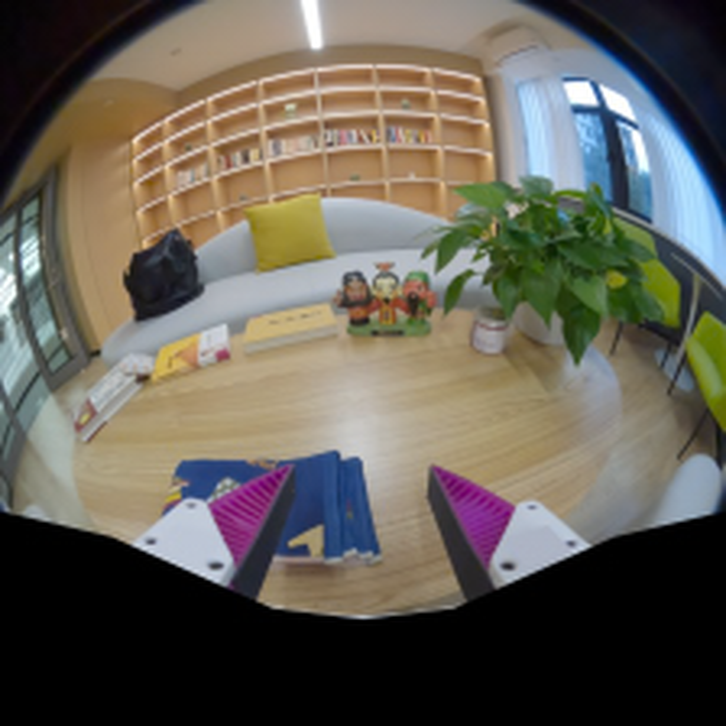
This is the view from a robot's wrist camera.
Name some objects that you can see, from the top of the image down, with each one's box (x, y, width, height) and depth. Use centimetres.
1. yellow pillow: [246, 194, 88, 78], 127.8 cm
2. light gray sofa: [100, 198, 393, 168], 144.1 cm
3. black leather bag: [123, 230, 81, 91], 94.5 cm
4. colorful figurine: [369, 263, 36, 64], 55.2 cm
5. colorful figurine: [402, 269, 36, 58], 54.3 cm
6. colorful figurine: [334, 272, 39, 55], 55.6 cm
7. yellow book: [243, 305, 94, 48], 59.5 cm
8. white jar: [470, 308, 39, 45], 47.6 cm
9. yellow book: [152, 324, 78, 58], 56.6 cm
10. blue book: [165, 451, 179, 113], 25.3 cm
11. blue book: [340, 457, 42, 104], 26.4 cm

